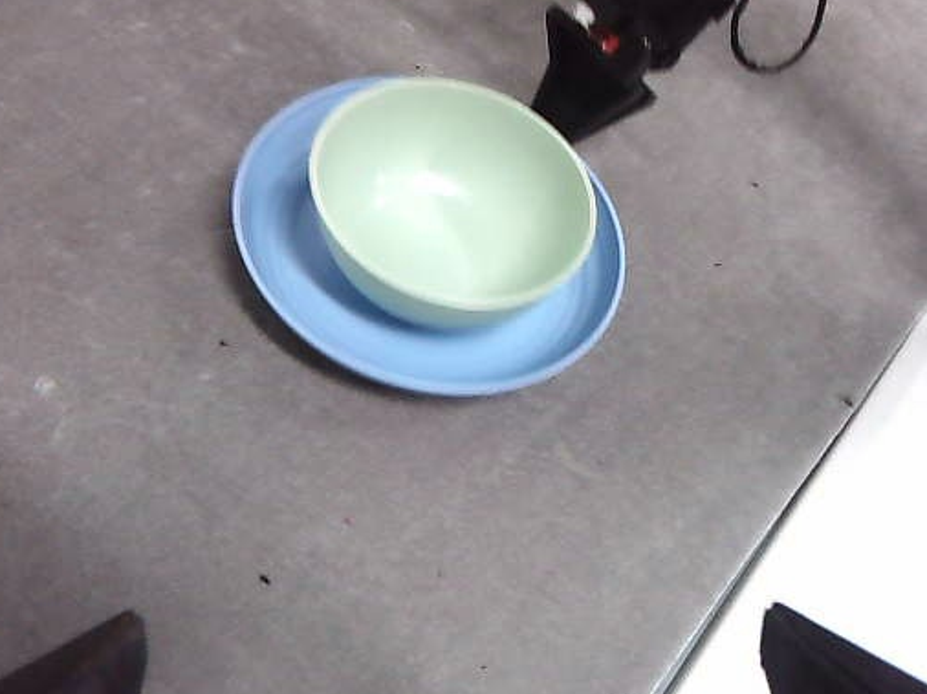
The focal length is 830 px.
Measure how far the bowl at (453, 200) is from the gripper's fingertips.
My estimate: 0.379 metres.

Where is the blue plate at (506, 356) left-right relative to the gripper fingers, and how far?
I'd say 0.024 metres to the right.

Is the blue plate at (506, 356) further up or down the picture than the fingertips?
In the picture, the blue plate at (506, 356) appears further up.

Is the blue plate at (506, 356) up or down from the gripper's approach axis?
Go down.

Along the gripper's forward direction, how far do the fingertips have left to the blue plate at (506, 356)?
Around 0.301 metres to go.

